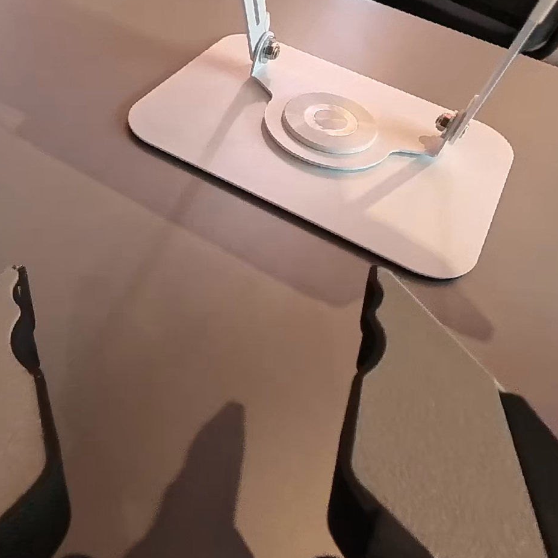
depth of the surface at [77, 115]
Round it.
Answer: 12 in
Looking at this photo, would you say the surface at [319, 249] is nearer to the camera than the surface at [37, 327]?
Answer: No
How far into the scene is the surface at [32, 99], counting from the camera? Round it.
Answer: 12 in
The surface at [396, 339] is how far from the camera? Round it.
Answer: 4 in
